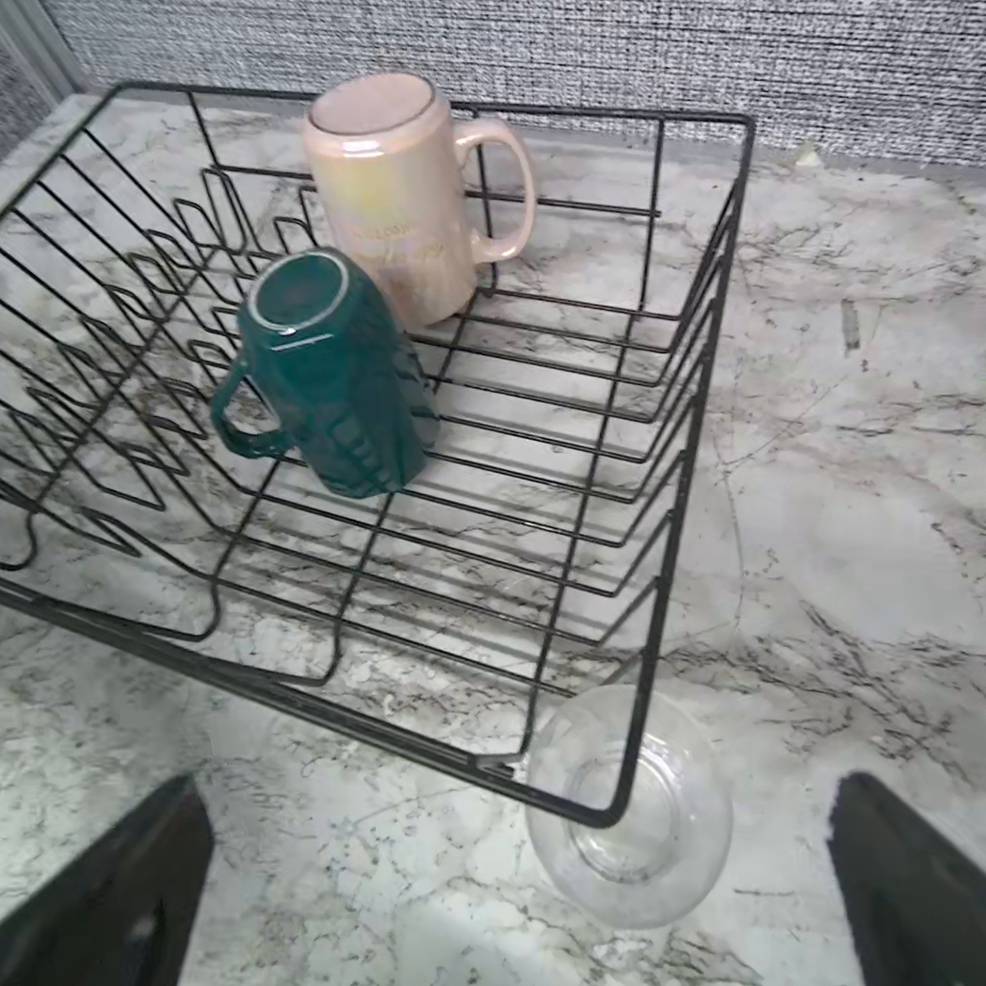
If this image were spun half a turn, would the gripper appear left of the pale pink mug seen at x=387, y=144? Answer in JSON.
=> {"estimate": "yes"}
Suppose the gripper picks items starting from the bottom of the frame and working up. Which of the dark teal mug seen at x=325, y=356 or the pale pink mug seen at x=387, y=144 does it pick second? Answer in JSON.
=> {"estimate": "the pale pink mug"}
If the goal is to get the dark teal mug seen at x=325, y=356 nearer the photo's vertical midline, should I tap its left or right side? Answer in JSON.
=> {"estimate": "left"}
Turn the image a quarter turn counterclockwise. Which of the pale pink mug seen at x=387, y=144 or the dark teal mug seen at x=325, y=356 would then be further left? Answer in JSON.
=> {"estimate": "the pale pink mug"}
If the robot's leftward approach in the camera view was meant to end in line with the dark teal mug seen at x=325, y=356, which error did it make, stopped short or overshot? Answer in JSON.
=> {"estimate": "stopped short"}
